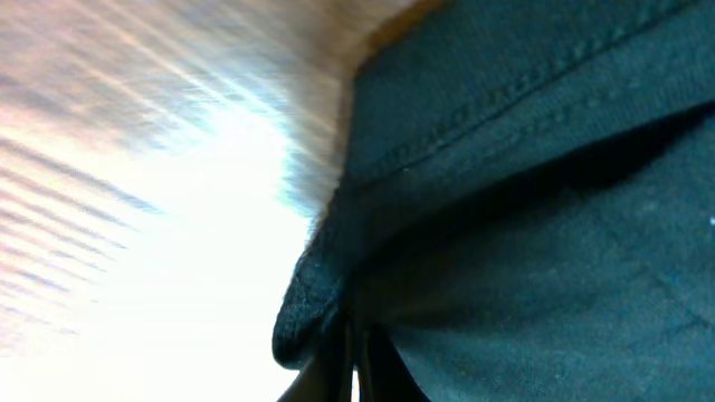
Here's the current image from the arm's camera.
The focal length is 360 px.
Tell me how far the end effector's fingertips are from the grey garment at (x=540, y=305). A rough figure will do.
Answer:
5cm
